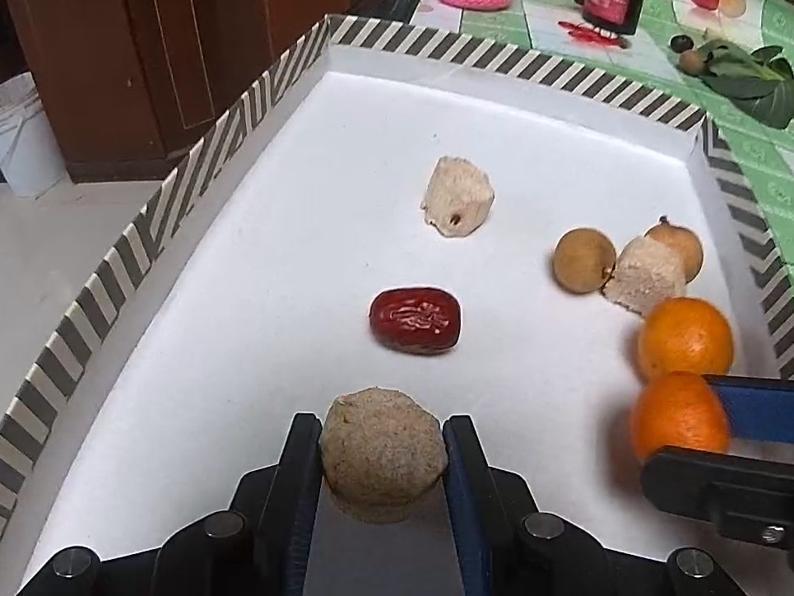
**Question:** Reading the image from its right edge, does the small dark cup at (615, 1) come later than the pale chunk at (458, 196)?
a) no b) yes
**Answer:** a

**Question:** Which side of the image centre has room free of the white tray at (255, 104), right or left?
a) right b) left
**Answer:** a

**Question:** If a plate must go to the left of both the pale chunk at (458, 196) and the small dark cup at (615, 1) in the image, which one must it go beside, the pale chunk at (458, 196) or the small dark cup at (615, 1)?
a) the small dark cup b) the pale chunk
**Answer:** b

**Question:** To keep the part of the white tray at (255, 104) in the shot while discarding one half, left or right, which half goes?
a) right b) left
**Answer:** a

